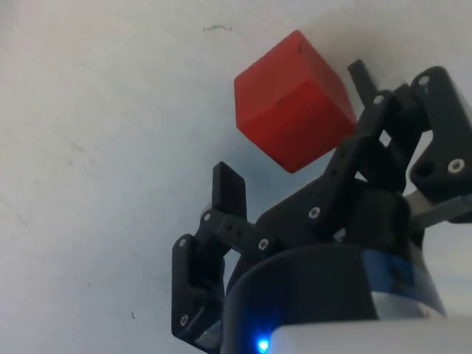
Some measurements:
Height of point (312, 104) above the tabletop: 49 mm
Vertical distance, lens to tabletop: 238 mm
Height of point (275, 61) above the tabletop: 18 mm
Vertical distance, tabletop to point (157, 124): 0 mm
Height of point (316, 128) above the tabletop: 49 mm
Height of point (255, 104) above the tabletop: 39 mm
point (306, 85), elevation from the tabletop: 49 mm
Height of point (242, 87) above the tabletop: 16 mm
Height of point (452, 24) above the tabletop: 0 mm
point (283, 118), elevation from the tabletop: 49 mm
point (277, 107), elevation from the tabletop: 49 mm
